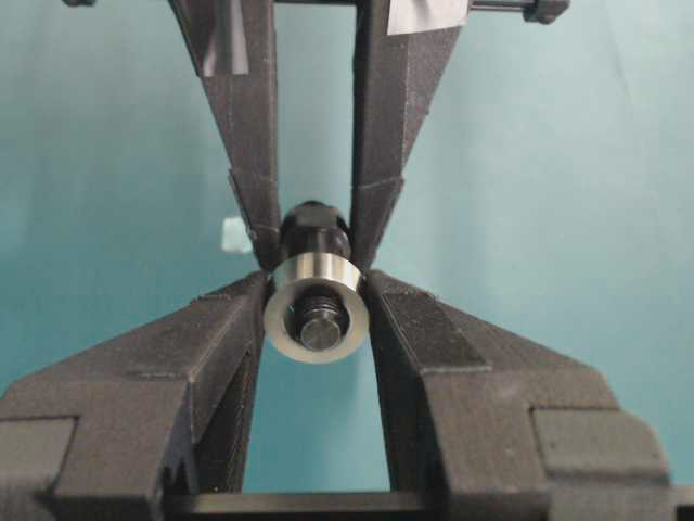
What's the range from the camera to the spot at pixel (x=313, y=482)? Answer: 0.226 m
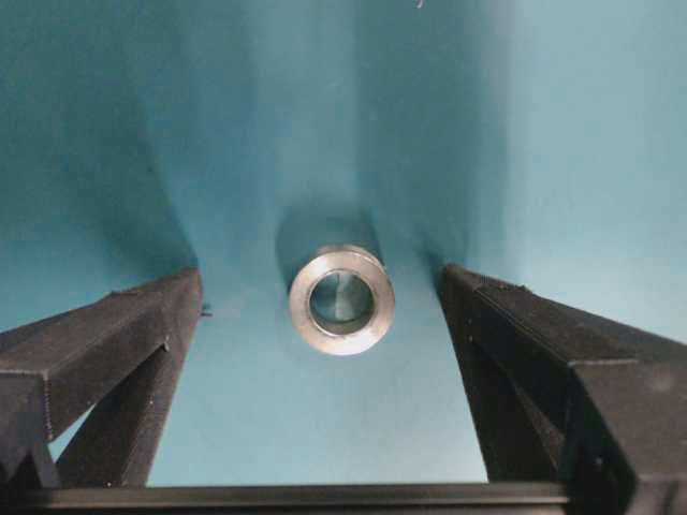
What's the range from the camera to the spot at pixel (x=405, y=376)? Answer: 0.171 m
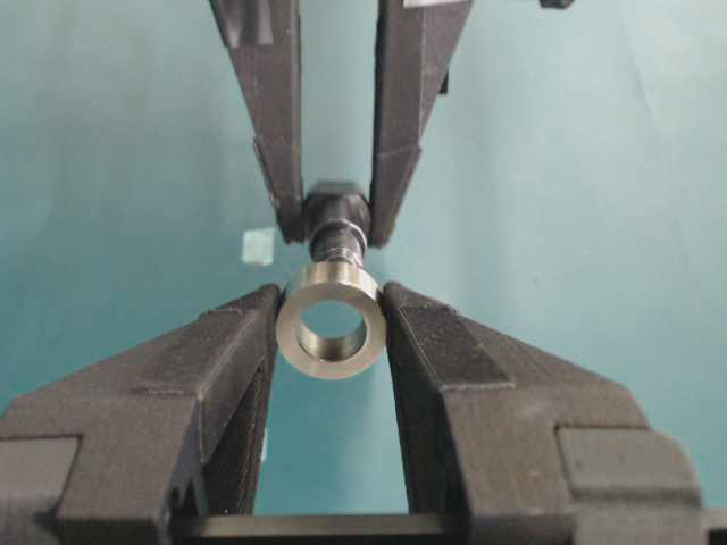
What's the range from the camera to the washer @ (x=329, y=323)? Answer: 0.248 m
